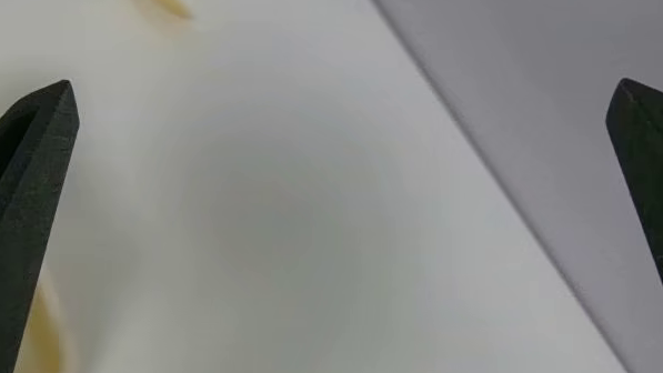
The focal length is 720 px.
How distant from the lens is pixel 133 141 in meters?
0.365

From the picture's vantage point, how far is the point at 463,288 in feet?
1.278

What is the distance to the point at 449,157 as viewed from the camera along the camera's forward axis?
0.415m

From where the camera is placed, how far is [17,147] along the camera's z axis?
0.320 feet

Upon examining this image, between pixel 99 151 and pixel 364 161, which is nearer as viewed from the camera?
pixel 99 151

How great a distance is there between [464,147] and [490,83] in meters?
0.049

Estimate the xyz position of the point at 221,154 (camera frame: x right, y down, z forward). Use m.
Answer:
(-0.058, -0.017, 0.377)

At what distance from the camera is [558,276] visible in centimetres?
40.5

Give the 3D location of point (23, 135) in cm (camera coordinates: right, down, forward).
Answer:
(-4.4, -0.7, 10.0)

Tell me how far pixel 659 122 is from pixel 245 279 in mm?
269

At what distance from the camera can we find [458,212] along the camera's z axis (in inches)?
15.92

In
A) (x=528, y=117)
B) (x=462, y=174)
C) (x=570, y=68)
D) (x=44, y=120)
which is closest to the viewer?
(x=44, y=120)

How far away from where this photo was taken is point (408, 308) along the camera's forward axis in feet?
1.232

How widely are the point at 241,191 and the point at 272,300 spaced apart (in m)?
0.058

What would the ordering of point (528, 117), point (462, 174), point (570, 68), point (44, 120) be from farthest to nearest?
point (462, 174), point (528, 117), point (570, 68), point (44, 120)

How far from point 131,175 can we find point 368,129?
134 mm

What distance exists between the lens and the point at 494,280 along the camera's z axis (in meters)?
0.397

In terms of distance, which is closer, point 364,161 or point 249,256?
point 249,256

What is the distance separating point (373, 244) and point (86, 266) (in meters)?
0.146

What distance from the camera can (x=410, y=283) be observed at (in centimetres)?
38.1

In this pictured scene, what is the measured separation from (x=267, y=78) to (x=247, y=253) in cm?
10.4

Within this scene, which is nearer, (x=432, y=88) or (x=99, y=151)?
(x=99, y=151)

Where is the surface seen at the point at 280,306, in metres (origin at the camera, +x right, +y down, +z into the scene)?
(-0.026, 0.058, 0.356)
